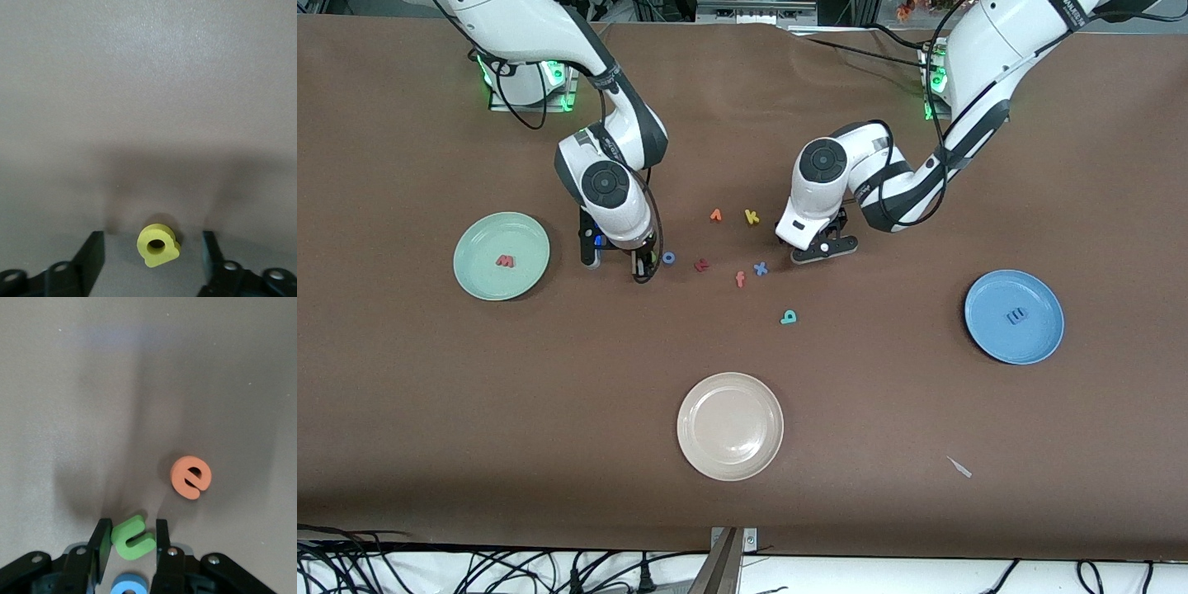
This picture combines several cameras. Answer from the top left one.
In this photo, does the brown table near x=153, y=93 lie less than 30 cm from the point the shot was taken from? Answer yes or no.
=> Yes
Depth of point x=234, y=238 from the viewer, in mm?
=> About 145 mm
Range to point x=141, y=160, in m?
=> About 0.145 m
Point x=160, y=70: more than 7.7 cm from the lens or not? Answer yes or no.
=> Yes
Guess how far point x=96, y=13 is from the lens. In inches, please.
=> About 5.2 in
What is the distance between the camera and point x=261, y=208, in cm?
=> About 14.0 cm
